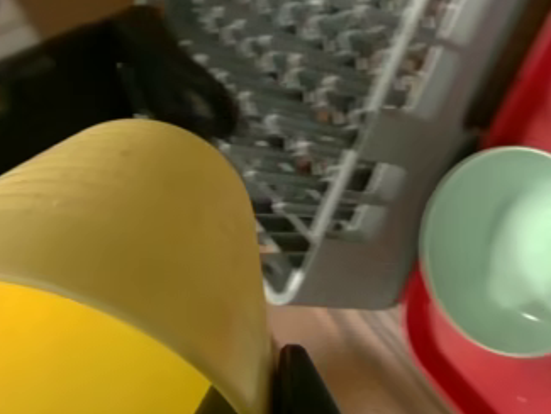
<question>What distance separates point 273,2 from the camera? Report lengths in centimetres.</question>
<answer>It's 57.8 cm away.</answer>
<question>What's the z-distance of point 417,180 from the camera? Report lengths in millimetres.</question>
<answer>About 389 mm.</answer>
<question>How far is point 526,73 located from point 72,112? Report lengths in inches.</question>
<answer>About 11.0 in, straight-line.</answer>
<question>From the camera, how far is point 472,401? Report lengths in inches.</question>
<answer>Its depth is about 15.1 in.</answer>
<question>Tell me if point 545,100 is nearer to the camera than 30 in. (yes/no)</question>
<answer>Yes.</answer>
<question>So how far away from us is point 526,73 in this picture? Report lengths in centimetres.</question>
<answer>Roughly 35.0 cm from the viewpoint.</answer>
